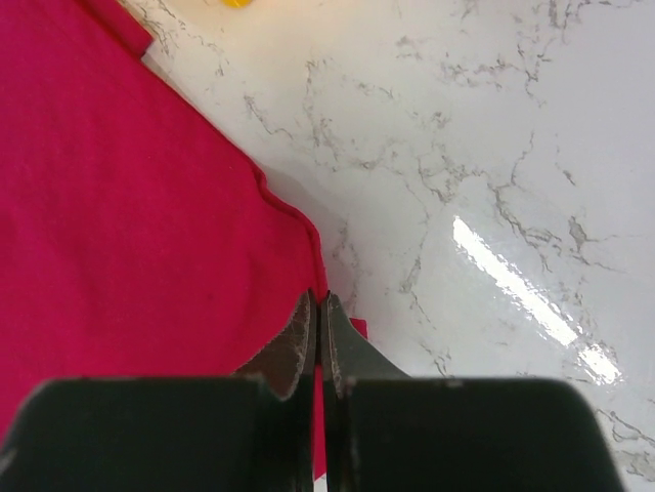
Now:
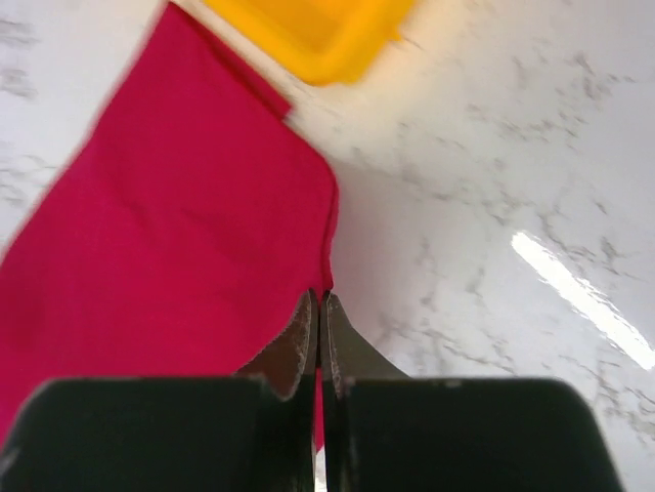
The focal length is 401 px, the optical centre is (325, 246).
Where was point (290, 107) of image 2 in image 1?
[152, 39]
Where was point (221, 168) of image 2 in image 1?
[61, 128]
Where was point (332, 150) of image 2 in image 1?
[215, 100]
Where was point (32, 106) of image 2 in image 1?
out of view
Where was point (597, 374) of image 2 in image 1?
hidden
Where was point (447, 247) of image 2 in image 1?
[374, 233]
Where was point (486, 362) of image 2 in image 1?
hidden
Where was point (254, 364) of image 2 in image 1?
on the gripper
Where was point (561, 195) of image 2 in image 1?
[518, 160]
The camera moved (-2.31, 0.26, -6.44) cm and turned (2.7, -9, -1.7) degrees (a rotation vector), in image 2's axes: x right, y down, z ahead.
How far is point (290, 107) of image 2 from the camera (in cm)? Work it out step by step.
Same point in image 1: (152, 39)
Lens distortion: small
Without the rotation = (152, 39) rotated by (-2.7, 9, 1.7) degrees = (231, 68)
Parallax in x = 231 − 290 = -59 px
Pixels from centre = 231 − 325 = -94 px
Depth = (focal length × move right − pixels from centre × move ahead) / parallax = (401 × (-2.31) − (-94) × (-6.44)) / (-59) = (-926.31 − 605.36) / (-59) = -1531.67 / (-59) = 26.0 cm
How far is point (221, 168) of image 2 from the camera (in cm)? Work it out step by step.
Same point in image 1: (61, 128)
Lens distortion: small
Without the rotation = (61, 128) rotated by (-2.7, 9, 1.7) degrees = (149, 151)
Parallax in x = 149 − 221 = -72 px
Pixels from centre = 149 − 325 = -176 px
Depth = (focal length × move right − pixels from centre × move ahead) / parallax = (401 × (-2.31) − (-176) × (-6.44)) / (-72) = (-926.31 − 1133.44) / (-72) = -2059.75 / (-72) = 28.6 cm
